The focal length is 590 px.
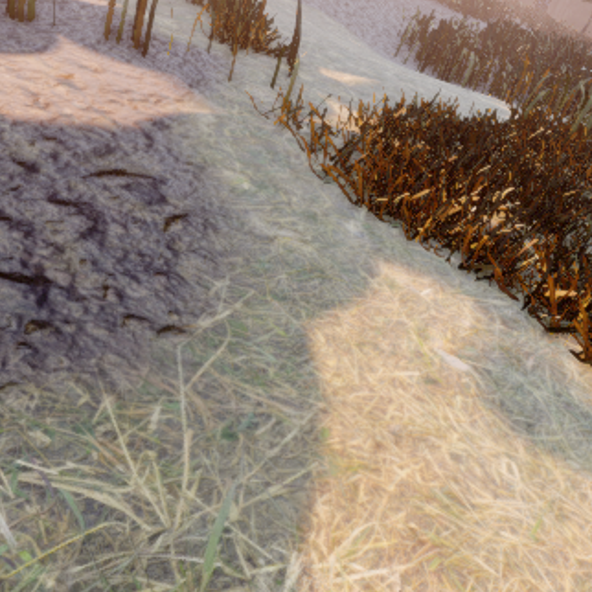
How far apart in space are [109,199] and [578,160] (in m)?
7.31

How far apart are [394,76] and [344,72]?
1.54 metres

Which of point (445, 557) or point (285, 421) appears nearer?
point (445, 557)

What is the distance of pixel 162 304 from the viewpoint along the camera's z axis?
3.15 m

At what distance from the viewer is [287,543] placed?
228cm

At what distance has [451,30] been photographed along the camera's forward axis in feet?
67.9

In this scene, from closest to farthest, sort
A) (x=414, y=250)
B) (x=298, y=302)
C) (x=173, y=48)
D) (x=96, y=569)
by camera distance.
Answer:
(x=96, y=569), (x=298, y=302), (x=414, y=250), (x=173, y=48)

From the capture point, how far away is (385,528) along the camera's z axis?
2.48 meters

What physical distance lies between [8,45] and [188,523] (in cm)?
553

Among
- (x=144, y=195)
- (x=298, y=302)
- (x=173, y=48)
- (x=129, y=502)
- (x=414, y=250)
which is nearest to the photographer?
(x=129, y=502)

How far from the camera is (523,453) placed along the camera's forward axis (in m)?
3.17

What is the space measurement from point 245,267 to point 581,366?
7.84 ft

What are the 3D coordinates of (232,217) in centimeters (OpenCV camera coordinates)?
(-46, -58, 419)

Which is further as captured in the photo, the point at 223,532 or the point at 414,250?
the point at 414,250

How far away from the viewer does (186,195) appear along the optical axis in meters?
4.24

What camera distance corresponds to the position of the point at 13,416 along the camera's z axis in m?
2.31

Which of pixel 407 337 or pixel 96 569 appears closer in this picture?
pixel 96 569

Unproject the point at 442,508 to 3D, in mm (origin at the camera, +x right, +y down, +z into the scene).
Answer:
(624, 902, 2671)

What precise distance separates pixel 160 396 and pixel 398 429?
117 cm

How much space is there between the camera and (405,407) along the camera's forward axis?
314 centimetres

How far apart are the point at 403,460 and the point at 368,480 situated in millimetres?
253

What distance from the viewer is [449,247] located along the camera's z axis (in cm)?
492

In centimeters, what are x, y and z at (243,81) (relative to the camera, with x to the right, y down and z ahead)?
(-67, -273, 720)
